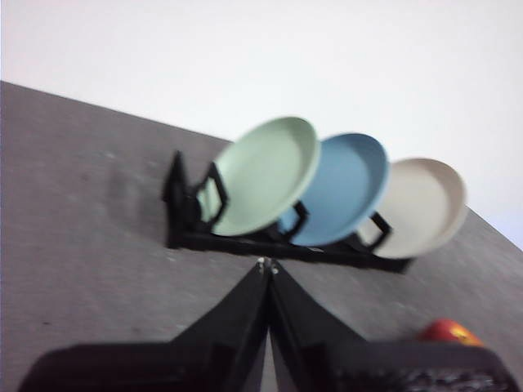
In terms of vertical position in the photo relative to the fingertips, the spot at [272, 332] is further down.
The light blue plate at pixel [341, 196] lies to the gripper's right.
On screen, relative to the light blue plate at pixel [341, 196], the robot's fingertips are lower.
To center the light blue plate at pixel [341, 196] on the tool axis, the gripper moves 10.8 cm to the right and 12.0 cm down.
